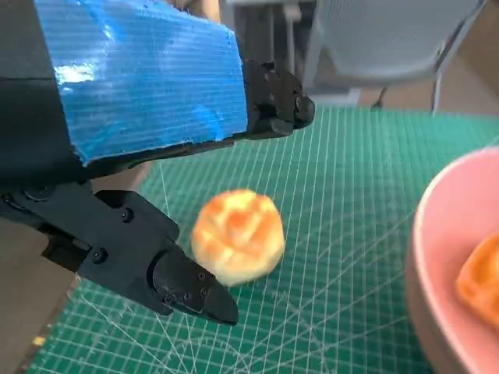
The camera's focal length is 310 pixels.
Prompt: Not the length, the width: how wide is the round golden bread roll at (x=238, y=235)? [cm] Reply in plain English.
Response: The real-world width of the round golden bread roll at (x=238, y=235) is close to 7.2 cm.

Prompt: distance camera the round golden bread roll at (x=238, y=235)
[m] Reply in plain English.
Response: From the lens, the round golden bread roll at (x=238, y=235) is about 0.230 m away.

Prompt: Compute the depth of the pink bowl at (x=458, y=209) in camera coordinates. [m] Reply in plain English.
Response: The pink bowl at (x=458, y=209) lies at roughly 0.221 m from the camera.

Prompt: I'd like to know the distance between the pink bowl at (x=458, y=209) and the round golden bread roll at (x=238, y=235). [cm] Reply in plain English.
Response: The Euclidean distance from the pink bowl at (x=458, y=209) to the round golden bread roll at (x=238, y=235) measures 16.2 cm.

